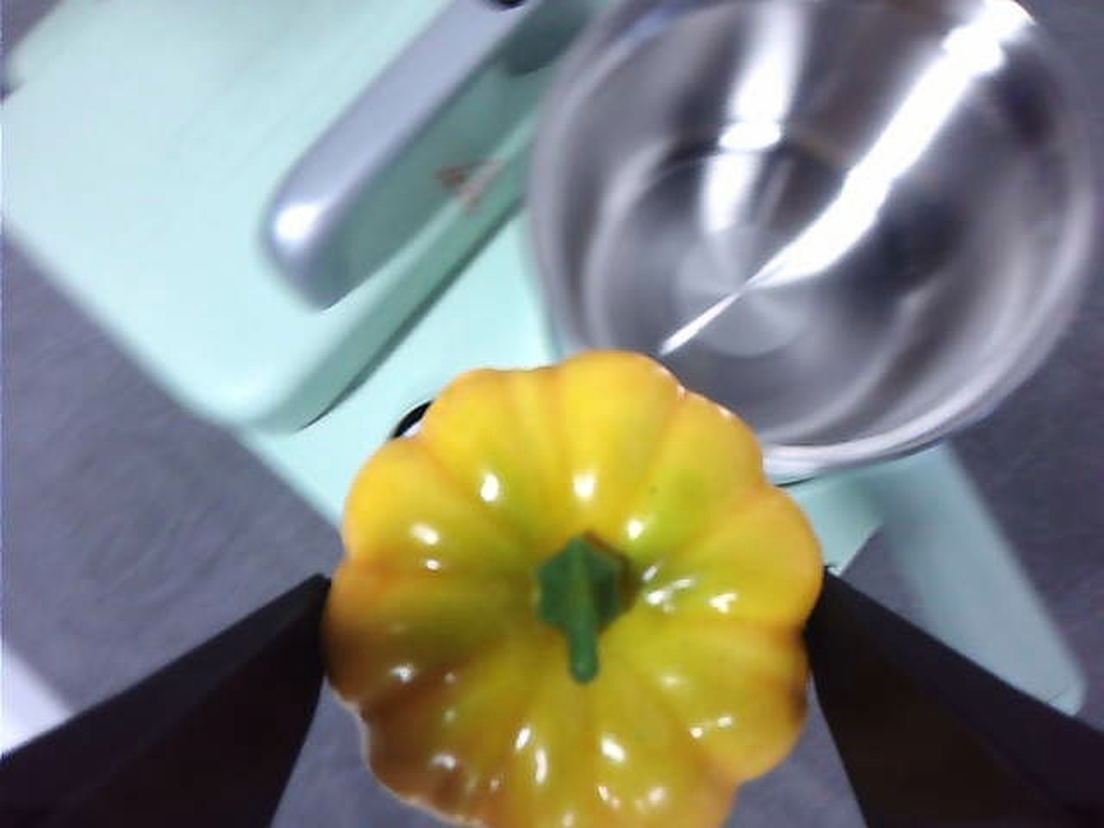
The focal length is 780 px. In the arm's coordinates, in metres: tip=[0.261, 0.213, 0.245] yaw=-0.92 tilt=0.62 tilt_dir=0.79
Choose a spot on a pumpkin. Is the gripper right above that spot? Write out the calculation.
Pumpkin: pixel (577, 585)
Spot straight below the gripper: (571, 598)
Error right in the image ≈ 0.003 m
Error up in the image ≈ 0.001 m
Image right, in the arm's axes = (cos(yaw), sin(yaw)) = (cos(-0.92), sin(-0.92)) = (0.606, -0.796)
Image up, in the arm's axes = (-sin(yaw), cos(yaw)) = (0.796, 0.606)
Move = error right × image right + error up × image up = 0.003 × (0.606, -0.796) + 0.001 × (0.796, 0.606) = (0.003, -0.002) m
Goal = tip + move = (0.261, 0.213) + (0.003, -0.002) = (0.264, 0.211) m
Length of the move = √(0.003² + (-0.002)²) = 0.004 m
Lined up (within 0.02 m)? 0.004 < 0.02, so yes
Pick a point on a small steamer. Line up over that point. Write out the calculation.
Small steamer: pixel (813, 207)
Spot straight below the gripper: (571, 598)
Error right in the image ≈ 0.076 m
Error up in the image ≈ 0.139 m
Image right, in the arm's axes = (cos(yaw), sin(yaw)) = (cos(-0.92), sin(-0.92)) = (0.606, -0.796)
Image up, in the arm's axes = (-sin(yaw), cos(yaw)) = (0.796, 0.606)
Move = error right × image right + error up × image up = 0.076 × (0.606, -0.796) + 0.139 × (0.796, 0.606) = (0.157, 0.024) m
Goal = tip + move = (0.261, 0.213) + (0.157, 0.024) = (0.418, 0.237) m
Length of the move = √(0.157² + 0.024²) = 0.159 m
Lined up to begin with (within 0.02 m)? 0.159 ≥ 0.02, so no
